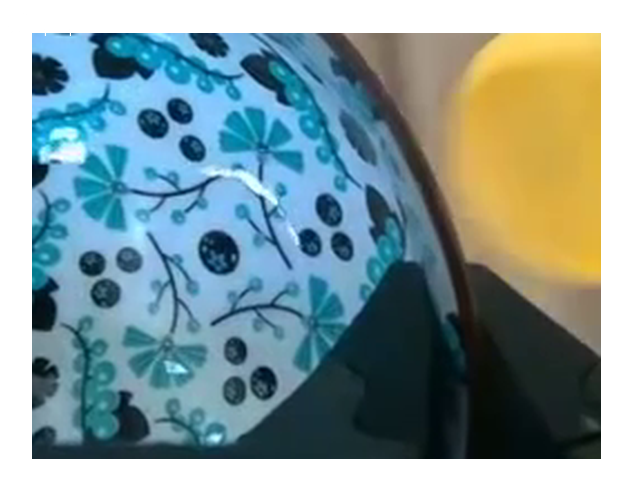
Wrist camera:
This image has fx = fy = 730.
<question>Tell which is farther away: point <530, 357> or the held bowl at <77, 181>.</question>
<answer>the held bowl at <77, 181></answer>
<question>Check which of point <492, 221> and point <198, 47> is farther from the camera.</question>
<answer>point <492, 221></answer>
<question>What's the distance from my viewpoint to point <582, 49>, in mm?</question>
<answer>377 mm</answer>
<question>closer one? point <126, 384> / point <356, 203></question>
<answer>point <356, 203></answer>
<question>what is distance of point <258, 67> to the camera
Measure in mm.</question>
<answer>137 mm</answer>
